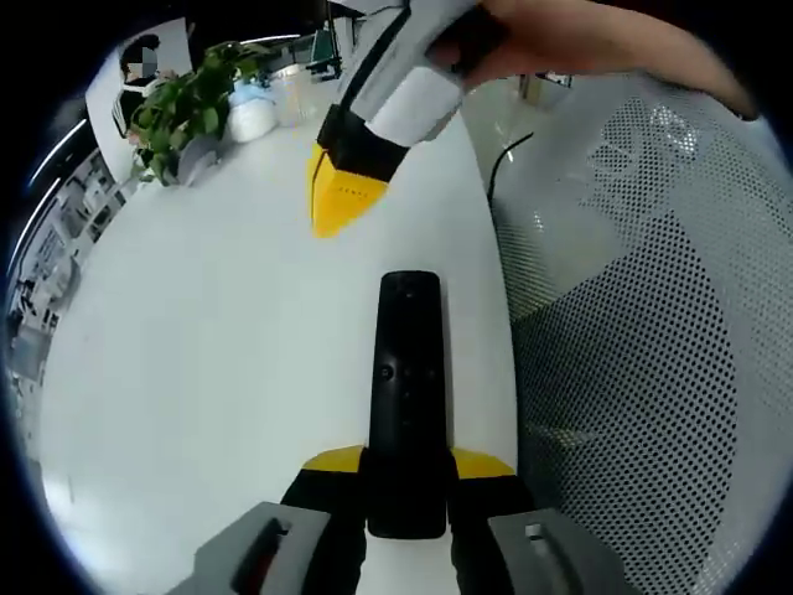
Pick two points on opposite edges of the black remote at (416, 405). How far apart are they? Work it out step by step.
Physical span ≈ 3.5 cm
Endpoints: (371, 405), (446, 405)
Apparent span = 446 - 371 = 75 px
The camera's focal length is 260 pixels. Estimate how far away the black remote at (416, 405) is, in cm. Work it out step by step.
Depth = focal length × physical span / apparent span = 260 × 3.5 / 75 = 12.1 cm
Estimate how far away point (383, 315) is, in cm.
13.6
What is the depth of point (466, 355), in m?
0.153
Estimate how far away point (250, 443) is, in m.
0.126
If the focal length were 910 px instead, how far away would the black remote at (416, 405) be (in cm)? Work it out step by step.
Depth = focal length × physical span / apparent span = 910 × 3.5 / 75 = 42.5 cm
